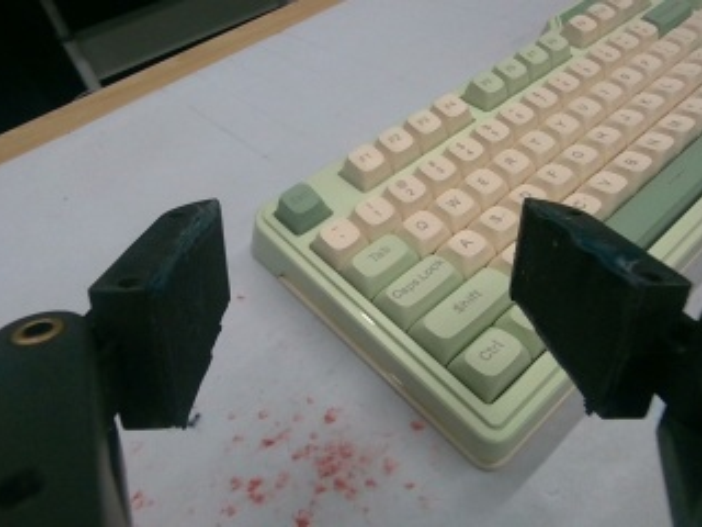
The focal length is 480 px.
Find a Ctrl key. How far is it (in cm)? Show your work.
Pixel: (488, 354)
Endpoints: (468, 386), (516, 338)
Apparent span = √((516 − 468)² + (386 − 338)²) = 68 px
Physical span ≈ 2.3 cm
Depth = focal length × physical span ÷ apparent span = 480 × 2.3 ÷ 68 = 16.2 cm
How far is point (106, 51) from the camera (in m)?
1.42
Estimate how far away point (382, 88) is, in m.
0.33
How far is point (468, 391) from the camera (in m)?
0.15
